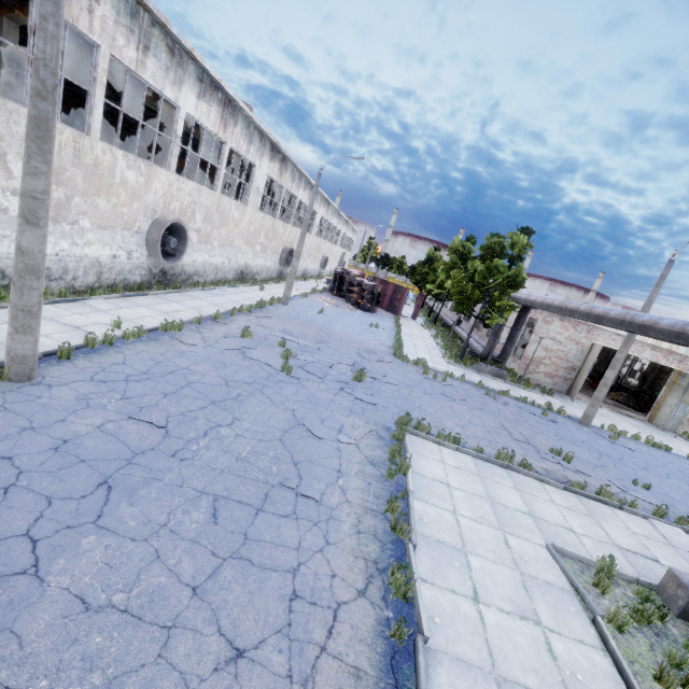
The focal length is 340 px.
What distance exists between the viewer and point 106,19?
10531 millimetres

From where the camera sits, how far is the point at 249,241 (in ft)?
82.7

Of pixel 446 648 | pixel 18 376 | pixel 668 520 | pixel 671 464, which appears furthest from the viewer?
pixel 671 464

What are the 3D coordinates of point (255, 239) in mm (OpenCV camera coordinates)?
(-6743, -7969, 26156)

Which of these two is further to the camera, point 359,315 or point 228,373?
point 359,315

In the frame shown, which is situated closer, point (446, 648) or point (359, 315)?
point (446, 648)

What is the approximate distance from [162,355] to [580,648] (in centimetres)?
1095

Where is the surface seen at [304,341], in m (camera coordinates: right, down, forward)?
(-1.89, -0.13, 16.09)

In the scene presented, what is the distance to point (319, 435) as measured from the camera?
8.45m

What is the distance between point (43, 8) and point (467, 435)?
44.5 ft

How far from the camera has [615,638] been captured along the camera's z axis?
5.45m

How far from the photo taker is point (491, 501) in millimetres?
8133

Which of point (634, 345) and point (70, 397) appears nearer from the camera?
point (70, 397)

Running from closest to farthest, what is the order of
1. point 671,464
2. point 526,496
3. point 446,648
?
point 446,648 → point 526,496 → point 671,464

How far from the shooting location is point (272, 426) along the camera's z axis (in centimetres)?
826

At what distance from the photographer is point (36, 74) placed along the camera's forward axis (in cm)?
557

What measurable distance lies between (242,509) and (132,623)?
2.03m

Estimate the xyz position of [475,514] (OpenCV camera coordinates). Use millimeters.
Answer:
(2827, 3664, 7445)

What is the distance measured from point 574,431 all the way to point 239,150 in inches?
906

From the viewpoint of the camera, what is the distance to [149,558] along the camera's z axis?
14.4 feet

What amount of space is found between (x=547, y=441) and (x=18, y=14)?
22724 millimetres

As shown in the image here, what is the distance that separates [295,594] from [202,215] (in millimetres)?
18837

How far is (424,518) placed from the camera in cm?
679
